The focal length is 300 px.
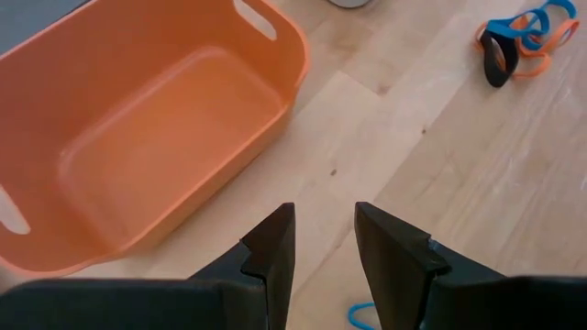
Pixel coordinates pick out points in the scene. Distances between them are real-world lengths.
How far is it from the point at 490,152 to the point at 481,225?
0.204 feet

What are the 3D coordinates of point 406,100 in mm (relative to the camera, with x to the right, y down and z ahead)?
(97, -59, 259)

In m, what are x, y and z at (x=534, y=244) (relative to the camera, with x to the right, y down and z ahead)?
(0.176, 0.056, 0.217)

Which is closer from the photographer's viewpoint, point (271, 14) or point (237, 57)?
point (271, 14)

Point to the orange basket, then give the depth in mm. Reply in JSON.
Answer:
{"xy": [138, 137], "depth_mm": 247}

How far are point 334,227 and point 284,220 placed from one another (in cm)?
14.2

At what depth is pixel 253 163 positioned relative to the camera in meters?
0.240

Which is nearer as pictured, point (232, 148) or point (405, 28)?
point (232, 148)

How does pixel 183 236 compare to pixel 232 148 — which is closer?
pixel 183 236

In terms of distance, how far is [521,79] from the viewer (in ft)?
0.873

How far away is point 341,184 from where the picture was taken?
234mm

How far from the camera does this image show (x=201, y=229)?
223mm

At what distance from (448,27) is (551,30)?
0.321ft

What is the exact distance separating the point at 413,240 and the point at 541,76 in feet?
0.957

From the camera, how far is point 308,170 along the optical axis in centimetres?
23.8

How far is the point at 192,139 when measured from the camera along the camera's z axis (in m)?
0.246

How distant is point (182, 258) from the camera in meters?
0.216

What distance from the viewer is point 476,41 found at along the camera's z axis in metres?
0.281
